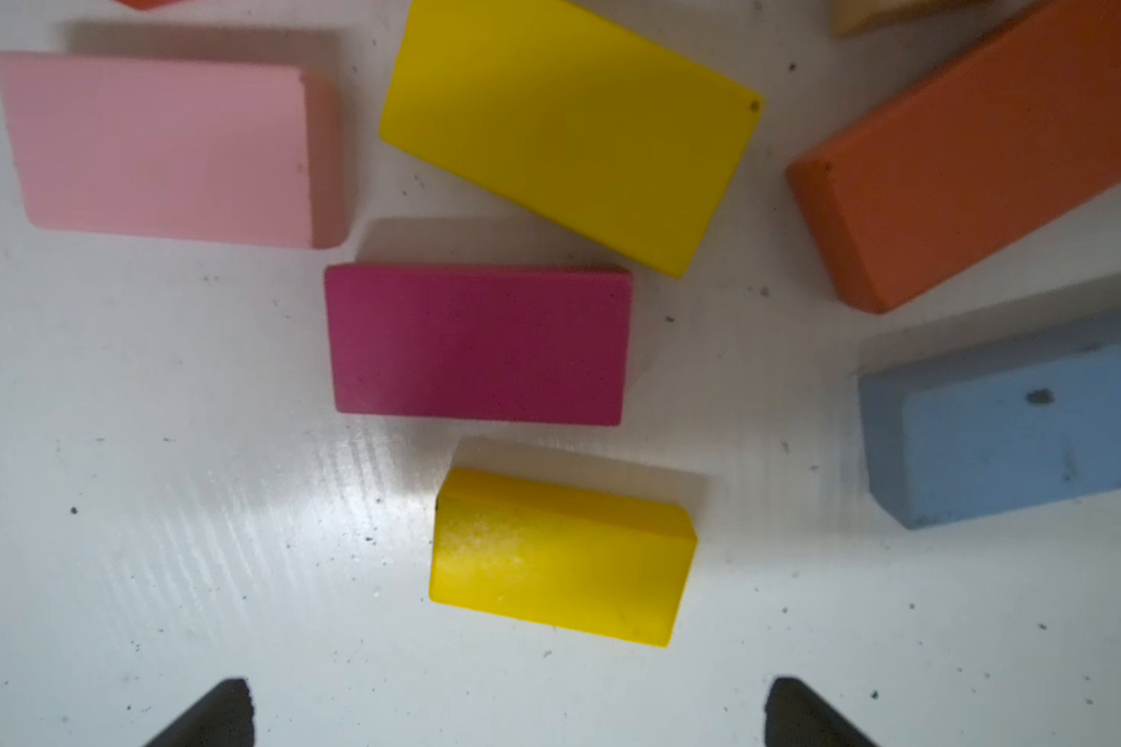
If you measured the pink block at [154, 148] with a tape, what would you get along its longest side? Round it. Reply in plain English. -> Taking its longest dimension, the pink block at [154, 148] measures about 6cm.
